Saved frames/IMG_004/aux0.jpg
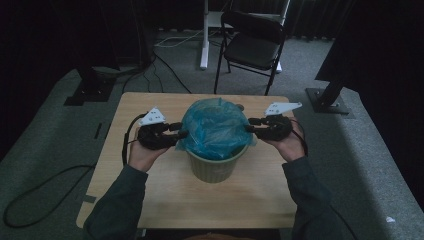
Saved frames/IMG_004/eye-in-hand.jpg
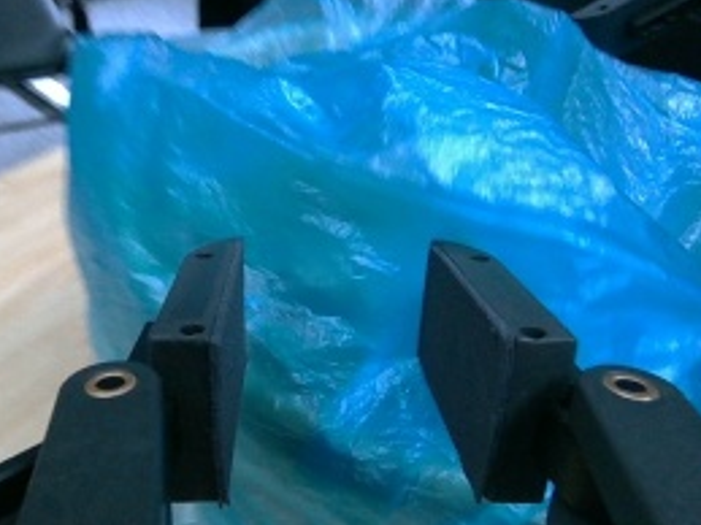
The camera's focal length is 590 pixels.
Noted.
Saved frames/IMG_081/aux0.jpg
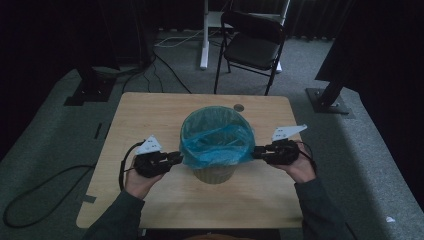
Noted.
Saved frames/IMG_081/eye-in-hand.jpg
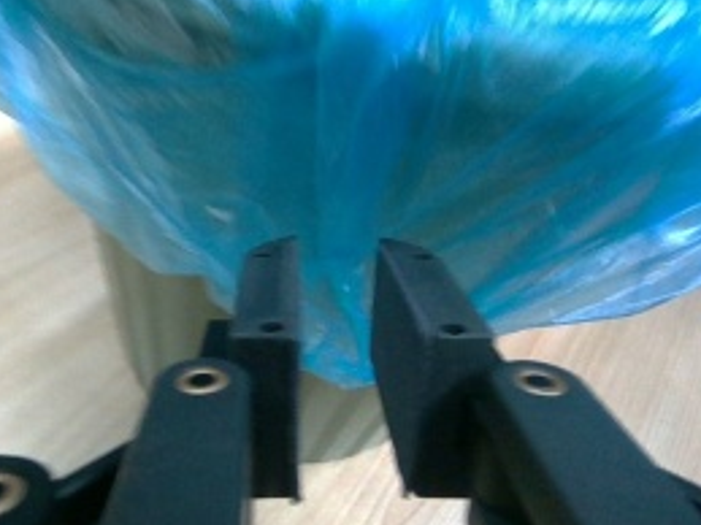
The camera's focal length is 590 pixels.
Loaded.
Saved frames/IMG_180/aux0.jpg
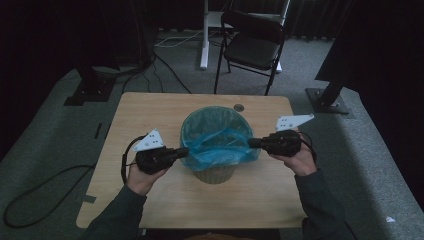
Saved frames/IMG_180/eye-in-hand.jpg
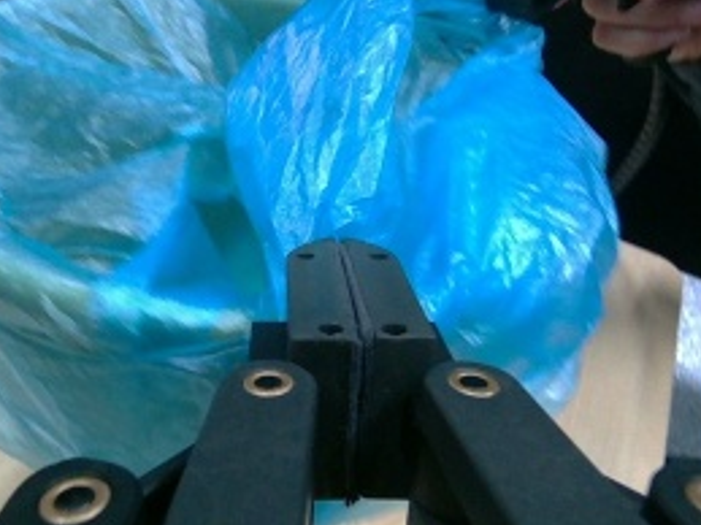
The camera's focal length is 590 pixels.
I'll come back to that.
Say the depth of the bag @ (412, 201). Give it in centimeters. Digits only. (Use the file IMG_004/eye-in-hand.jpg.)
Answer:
13.8
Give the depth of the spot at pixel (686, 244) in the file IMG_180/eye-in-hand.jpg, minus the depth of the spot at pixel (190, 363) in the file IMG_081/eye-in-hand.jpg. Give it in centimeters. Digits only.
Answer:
123.2
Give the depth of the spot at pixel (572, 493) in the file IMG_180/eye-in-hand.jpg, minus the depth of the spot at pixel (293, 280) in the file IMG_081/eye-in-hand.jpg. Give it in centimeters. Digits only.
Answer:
-3.5
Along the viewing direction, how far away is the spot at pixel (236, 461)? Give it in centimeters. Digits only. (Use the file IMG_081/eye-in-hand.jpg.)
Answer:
5.7
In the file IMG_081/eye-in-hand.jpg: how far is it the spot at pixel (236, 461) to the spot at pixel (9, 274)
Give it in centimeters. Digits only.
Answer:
26.2
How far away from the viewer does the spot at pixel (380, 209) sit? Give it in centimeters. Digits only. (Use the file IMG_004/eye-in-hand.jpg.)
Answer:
13.9
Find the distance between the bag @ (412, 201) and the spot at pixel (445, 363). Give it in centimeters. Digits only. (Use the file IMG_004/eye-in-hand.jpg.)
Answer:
5.1
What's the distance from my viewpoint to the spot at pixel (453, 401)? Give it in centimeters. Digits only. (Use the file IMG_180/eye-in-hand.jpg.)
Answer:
6.9
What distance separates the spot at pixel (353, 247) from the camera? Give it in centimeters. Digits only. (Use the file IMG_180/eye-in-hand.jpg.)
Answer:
11.1
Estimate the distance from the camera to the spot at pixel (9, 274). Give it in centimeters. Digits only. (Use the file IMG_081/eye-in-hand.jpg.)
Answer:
26.9
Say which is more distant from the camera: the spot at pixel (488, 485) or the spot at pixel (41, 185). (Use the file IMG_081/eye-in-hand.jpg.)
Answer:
spot at pixel (41, 185)
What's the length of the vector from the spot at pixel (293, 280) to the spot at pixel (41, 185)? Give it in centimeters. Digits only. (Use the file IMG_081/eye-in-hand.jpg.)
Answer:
28.1
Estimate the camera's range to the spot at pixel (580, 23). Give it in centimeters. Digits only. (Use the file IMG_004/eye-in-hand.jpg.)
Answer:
24.2
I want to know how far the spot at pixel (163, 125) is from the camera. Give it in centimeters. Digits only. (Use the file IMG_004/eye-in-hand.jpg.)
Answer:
15.4
